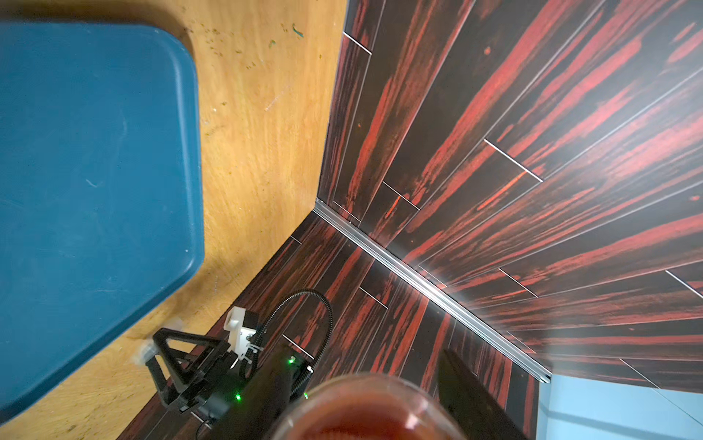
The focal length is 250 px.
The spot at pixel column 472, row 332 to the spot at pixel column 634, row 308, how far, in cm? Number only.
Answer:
44.6
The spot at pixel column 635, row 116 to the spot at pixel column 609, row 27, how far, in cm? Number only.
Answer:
10.2
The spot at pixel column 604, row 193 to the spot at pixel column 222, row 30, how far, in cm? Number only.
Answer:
50.1
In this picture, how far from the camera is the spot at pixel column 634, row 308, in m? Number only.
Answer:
0.462
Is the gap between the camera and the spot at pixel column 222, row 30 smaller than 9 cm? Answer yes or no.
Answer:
no
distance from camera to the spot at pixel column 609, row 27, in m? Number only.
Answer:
0.243
